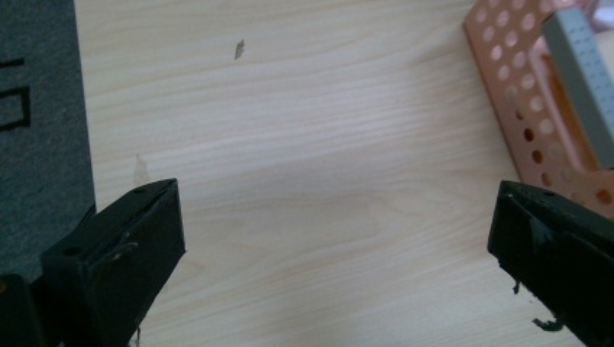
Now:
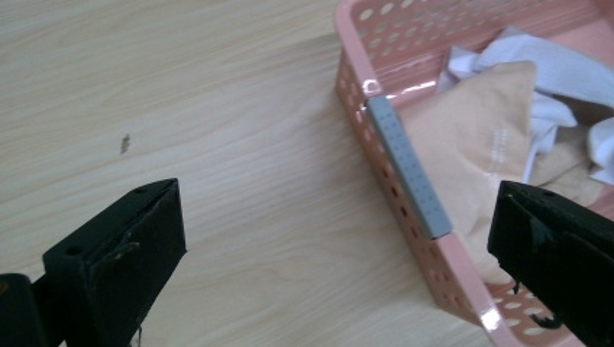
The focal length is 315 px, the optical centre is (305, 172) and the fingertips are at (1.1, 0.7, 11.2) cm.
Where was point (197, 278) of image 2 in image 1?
[305, 195]
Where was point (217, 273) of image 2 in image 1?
[325, 194]
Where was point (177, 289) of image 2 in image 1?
[282, 203]
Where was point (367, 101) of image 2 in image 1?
[552, 16]
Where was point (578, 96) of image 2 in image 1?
out of view
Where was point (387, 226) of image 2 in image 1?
[504, 174]
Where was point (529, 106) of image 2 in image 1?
out of view
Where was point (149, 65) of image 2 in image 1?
out of view
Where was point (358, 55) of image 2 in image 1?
out of view
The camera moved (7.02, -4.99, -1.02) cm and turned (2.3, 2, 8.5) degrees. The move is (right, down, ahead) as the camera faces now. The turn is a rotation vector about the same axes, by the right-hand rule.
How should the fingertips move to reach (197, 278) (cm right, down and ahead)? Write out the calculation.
Match in image 1: (305, 195)
Lens distortion: small
Corrected for the turn = (305, 195) rotated by (-2.3, -2, -8.5) degrees = (298, 208)
Shift in x = 298 - 197 = 101 px
Pixels from centre = 298 - 305 = -7 px
Depth = (focal length · move right - pixels from centre · move ahead) / shift = (315 · 7.02 - (-7) · (-1.02)) / 101 = (2211.3 - 7.14) / 101 = 2204.16 / 101 = 21.8 cm
Right of the camera = (x - centre x) · depth / focal length = (197 - 305) · 21.8 / 315 = -7.5 cm
Down from the camera = (y - centre y) · depth / focal length = (278 - 172) · 21.8 / 315 = 7.3 cm
Offset = (right, down, depth) - fingertips = (-7.5, 7.3, 21.8) - (1.1, 0.7, 11.2) = (-8.6, 6.6, 10.6) cm
Between the fingers? no
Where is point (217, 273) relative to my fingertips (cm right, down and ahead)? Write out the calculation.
Match in image 1: (325, 194)
Lens distortion: small
Corrected for the turn = (325, 194) rotated by (-2.3, -2, -8.5) degrees = (318, 204)
Shift in x = 318 - 217 = 101 px
Pixels from centre = 318 - 305 = 13 px
Depth = (focal length · move right - pixels from centre · move ahead) / shift = (315 · 7.02 - 13 · (-1.02)) / 101 = (2211.3 - (-13.26)) / 101 = 2224.56 / 101 = 22.0 cm
Right of the camera = (x - centre x) · depth / focal length = (217 - 305) · 22.0 / 315 = -6.1 cm
Down from the camera = (y - centre y) · depth / focal length = (273 - 172) · 22.0 / 315 = 7.1 cm
Offset = (right, down, depth) - fingertips = (-6.1, 7.1, 22.0) - (1.1, 0.7, 11.2) = (-7.2, 6.4, 10.8) cm
Between the fingers? no
